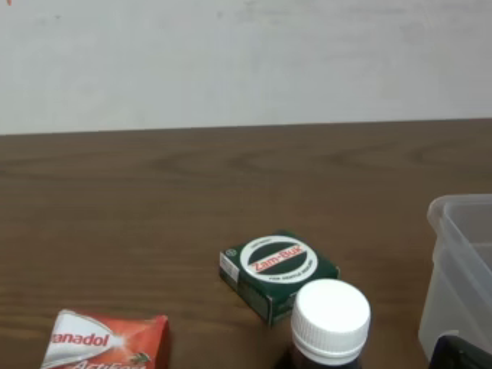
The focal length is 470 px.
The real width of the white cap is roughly 1.1 inches.
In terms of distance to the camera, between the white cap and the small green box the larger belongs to the small green box.
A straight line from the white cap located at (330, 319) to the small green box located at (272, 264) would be 6.4 inches long.
